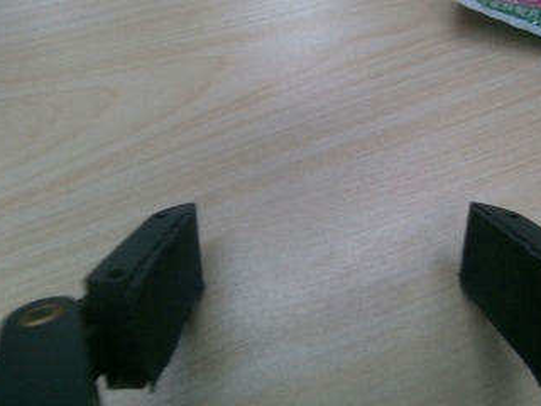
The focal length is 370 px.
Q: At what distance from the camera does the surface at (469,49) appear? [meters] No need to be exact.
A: 0.14
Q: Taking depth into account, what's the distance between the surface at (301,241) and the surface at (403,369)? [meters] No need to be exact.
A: 0.04
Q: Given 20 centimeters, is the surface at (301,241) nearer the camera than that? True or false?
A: true
